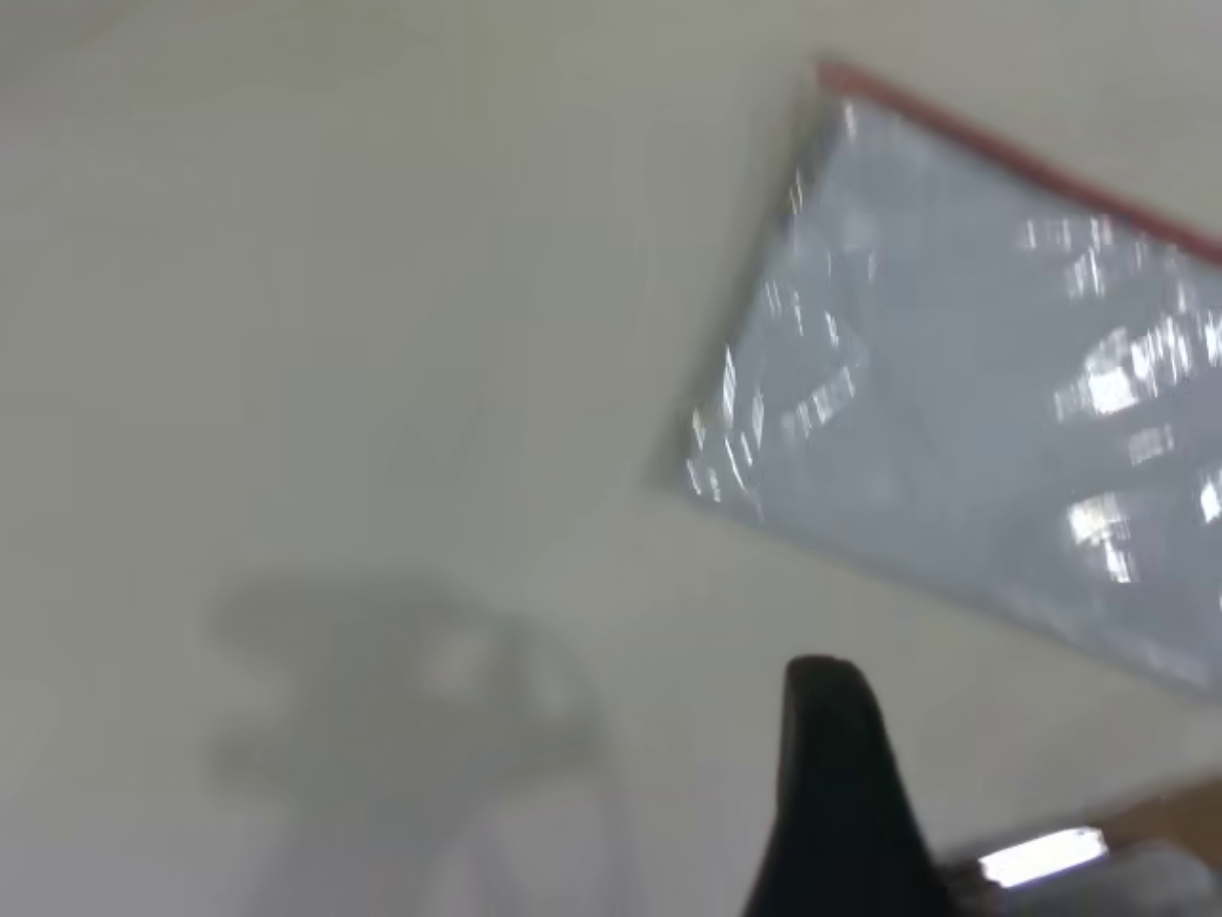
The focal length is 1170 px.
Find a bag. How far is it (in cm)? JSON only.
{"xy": [993, 383], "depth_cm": 59.4}
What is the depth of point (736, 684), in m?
0.563
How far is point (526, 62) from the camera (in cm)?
57.6
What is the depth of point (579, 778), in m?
0.547
